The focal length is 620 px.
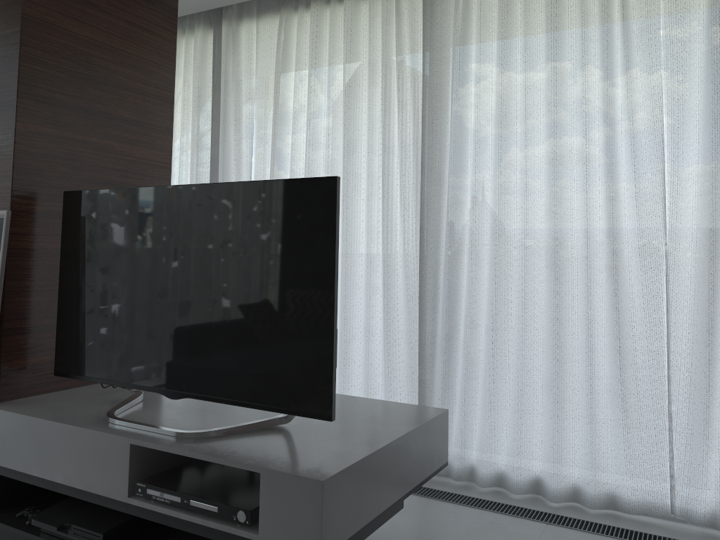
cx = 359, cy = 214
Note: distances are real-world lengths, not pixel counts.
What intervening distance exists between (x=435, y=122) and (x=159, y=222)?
59.9 inches

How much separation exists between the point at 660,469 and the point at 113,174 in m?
2.61

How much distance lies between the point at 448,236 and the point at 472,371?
648 mm

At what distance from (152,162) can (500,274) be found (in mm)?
1708

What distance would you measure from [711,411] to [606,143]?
1.15 m

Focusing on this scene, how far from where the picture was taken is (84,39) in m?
2.61

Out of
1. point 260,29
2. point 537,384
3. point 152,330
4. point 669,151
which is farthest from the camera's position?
point 260,29

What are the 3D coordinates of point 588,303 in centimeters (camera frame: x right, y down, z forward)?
(99, 39, 269)

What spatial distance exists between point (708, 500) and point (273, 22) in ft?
10.5

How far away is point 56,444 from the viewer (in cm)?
201

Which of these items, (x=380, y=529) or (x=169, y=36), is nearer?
(x=380, y=529)

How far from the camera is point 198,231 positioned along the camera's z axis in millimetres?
2054

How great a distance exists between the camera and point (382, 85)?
326 cm

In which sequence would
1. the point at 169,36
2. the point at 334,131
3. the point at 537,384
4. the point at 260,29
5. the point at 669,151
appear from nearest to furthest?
the point at 669,151 < the point at 537,384 < the point at 169,36 < the point at 334,131 < the point at 260,29

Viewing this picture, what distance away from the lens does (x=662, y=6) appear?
267 centimetres

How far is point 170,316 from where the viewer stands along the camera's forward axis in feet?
6.85

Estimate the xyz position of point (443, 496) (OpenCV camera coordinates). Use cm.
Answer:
(37, 125, 277)

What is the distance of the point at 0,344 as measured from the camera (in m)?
2.28

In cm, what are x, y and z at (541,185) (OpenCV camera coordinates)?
(84, -14, 288)

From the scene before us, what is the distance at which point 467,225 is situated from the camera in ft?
9.95

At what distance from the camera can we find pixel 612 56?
271cm

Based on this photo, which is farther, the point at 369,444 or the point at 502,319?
the point at 502,319
